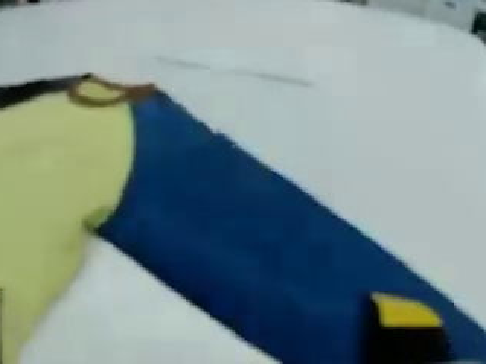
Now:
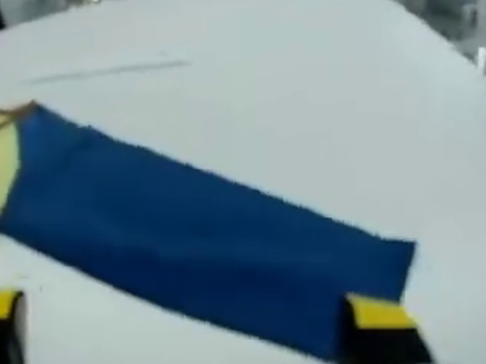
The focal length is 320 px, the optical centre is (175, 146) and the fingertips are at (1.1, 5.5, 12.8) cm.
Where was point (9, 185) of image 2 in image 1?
[124, 181]
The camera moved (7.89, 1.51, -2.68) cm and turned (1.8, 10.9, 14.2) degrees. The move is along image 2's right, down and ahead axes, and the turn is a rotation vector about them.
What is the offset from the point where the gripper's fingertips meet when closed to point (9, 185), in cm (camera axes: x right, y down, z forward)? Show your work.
Match in image 1: (124, 181)
Lens distortion: too large to triangulate
Depth: about 28.3 cm
Right of the camera: about -16.3 cm
Down from the camera: about 3.7 cm
Offset = (right, down, depth) - fingertips = (-16.3, 3.7, 28.3) - (1.1, 5.5, 12.8) = (-17.4, -1.8, 15.5) cm
Between the fingers? no
